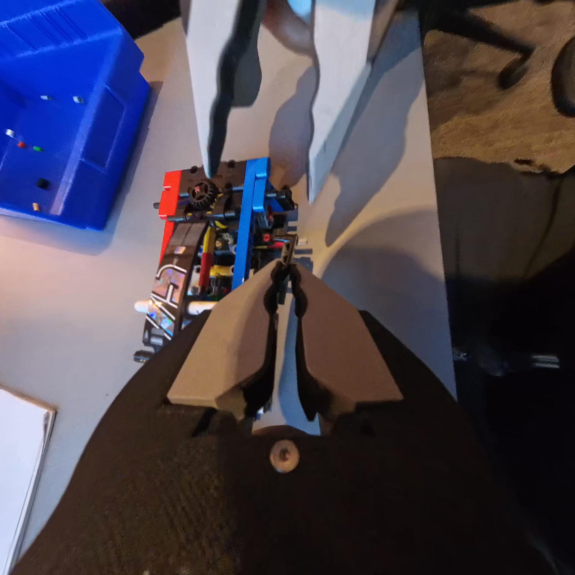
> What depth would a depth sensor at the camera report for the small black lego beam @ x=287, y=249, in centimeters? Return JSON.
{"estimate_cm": 15.4}
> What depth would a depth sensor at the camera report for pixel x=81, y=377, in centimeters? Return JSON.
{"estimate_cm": 24.5}
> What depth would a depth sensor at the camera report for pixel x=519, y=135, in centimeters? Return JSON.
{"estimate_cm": 76.9}
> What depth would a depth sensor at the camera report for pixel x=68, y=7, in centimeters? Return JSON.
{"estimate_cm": 22.9}
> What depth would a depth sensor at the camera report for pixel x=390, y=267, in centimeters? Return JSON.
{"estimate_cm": 17.4}
